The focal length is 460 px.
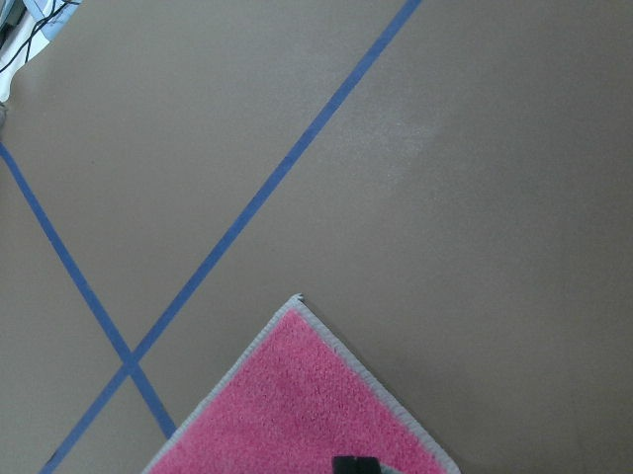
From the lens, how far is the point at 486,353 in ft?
0.73

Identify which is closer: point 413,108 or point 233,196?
point 413,108

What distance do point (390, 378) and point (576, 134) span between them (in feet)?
0.52

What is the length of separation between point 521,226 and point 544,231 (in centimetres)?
1.1

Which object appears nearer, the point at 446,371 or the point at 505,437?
the point at 505,437

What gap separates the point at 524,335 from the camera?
0.715 feet

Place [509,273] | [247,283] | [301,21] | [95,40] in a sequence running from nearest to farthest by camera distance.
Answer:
[509,273] < [247,283] < [301,21] < [95,40]

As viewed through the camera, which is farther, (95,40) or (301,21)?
(95,40)

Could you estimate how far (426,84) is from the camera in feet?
0.93

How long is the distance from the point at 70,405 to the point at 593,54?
41.3cm

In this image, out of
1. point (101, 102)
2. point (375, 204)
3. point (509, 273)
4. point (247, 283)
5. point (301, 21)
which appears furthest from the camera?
point (101, 102)

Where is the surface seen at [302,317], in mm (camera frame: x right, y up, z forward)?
(-9, -49, 273)

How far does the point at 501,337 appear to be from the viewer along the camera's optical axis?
22.2cm

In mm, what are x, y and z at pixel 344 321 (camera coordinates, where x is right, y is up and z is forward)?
(16, -49, 262)

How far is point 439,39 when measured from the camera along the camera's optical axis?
289 mm

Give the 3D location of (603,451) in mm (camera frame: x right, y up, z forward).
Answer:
(121, -91, 191)

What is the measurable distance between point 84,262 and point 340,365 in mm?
253

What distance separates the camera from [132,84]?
432 millimetres

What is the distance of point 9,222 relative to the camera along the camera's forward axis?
0.46 m

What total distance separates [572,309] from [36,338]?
400mm

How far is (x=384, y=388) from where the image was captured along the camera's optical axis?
240 millimetres

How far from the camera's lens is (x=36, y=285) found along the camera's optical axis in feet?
1.34

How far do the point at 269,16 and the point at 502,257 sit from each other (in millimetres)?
269
